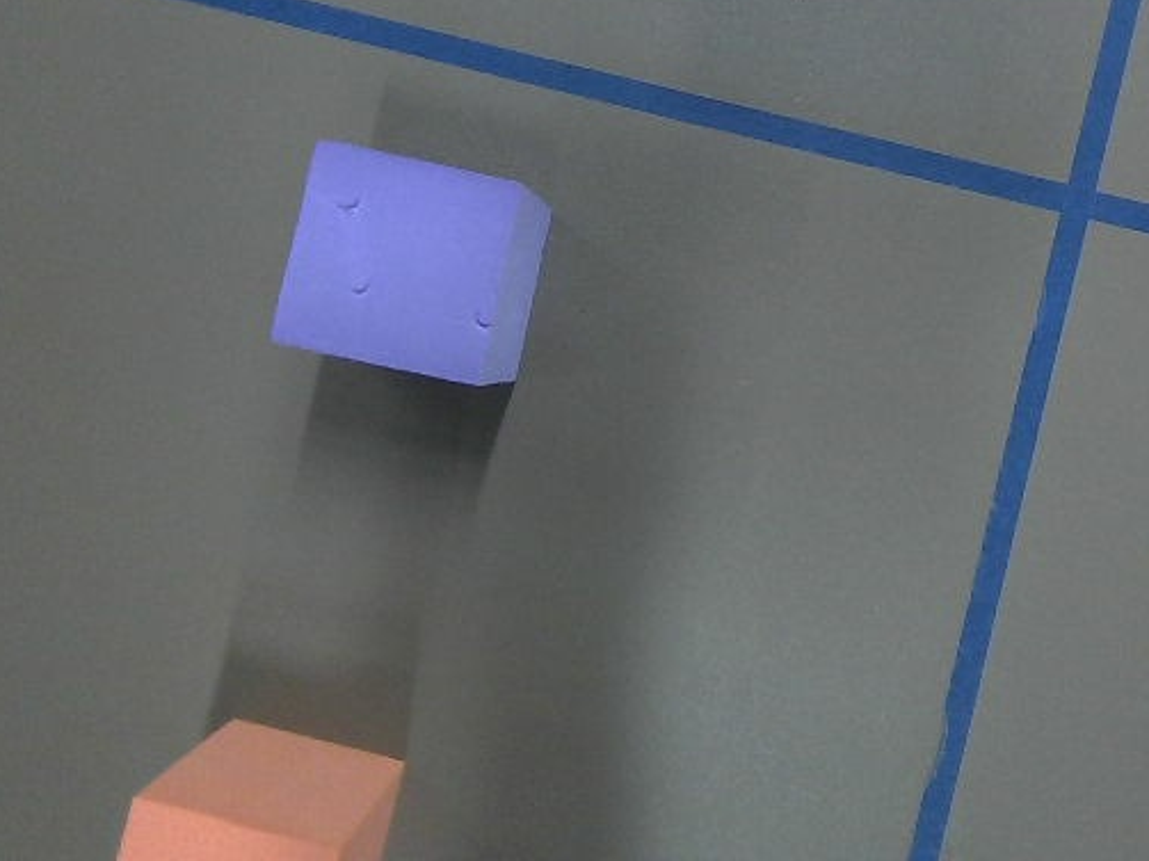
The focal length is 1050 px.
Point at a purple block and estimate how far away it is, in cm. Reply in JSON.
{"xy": [414, 254], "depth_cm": 30.2}
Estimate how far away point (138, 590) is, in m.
0.358
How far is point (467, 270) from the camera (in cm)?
30.2
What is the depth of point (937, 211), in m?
0.365
